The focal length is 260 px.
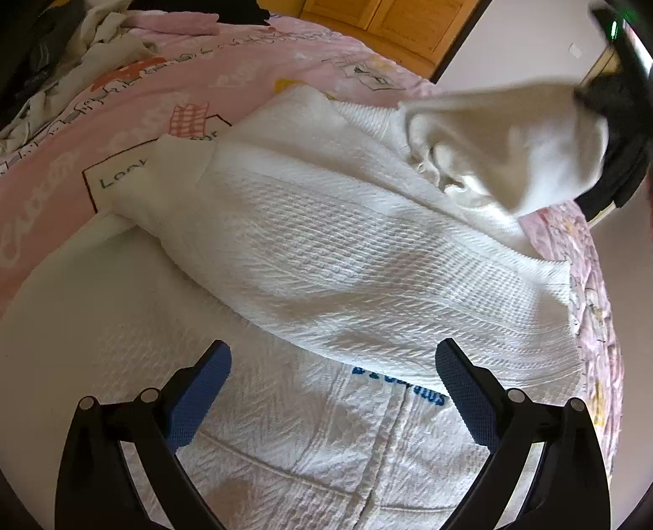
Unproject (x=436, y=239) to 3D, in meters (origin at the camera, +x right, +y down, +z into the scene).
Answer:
(0.110, -0.026, 0.241)

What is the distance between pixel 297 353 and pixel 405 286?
0.10m

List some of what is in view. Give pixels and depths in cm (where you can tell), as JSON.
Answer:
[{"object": "lifted sleeve", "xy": [513, 148]}, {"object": "pink patterned bedspread", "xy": [119, 118]}, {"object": "large white textured sweater", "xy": [349, 261], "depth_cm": 19.3}]

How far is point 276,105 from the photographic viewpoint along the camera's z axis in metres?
0.27

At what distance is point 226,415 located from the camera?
120 mm

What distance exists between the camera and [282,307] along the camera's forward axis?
0.16 metres

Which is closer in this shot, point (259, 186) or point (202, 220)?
point (202, 220)

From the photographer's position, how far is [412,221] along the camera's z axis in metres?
0.24

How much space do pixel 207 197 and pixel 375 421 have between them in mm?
206

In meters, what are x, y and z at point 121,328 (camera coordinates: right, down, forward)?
(-0.131, 0.040, 0.122)

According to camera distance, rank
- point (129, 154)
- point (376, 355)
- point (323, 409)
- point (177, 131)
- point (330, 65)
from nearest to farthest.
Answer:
point (323, 409) → point (376, 355) → point (129, 154) → point (177, 131) → point (330, 65)

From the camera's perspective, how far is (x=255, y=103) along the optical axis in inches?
11.77

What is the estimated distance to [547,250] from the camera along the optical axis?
387mm

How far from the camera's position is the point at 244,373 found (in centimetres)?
13.6

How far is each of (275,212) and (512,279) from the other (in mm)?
288

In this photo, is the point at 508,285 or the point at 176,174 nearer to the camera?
the point at 176,174

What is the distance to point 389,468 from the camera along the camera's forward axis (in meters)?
0.12

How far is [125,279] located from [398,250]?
215 mm
